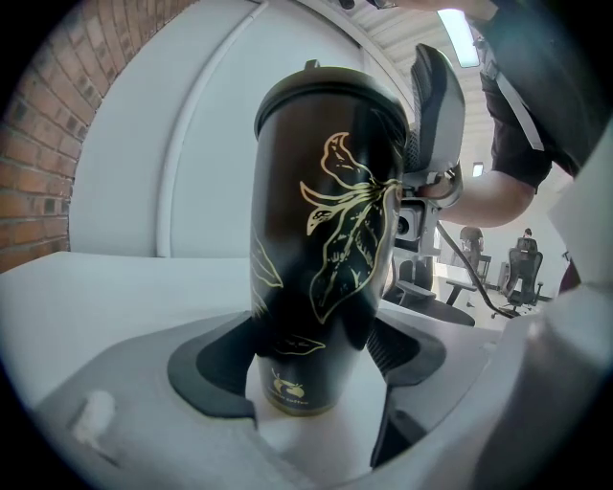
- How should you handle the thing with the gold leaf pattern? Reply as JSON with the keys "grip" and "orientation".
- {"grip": "firm but gentle, around the sides", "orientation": "keep it upright in case there is liquid inside"}
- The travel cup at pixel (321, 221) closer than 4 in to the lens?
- Yes
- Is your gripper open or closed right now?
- My gripper is open, with a gap between its jaws.
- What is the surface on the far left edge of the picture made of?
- It is a wall of reddish-brown bricks.
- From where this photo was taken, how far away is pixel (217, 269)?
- 12.9 in
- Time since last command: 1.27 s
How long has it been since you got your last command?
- It has been 1.27 s since my last command.
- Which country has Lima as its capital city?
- Lima is the capital of Peru.
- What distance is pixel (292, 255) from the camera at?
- 2.5 in
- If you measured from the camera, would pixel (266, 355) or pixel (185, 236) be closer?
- Pixel (266, 355)
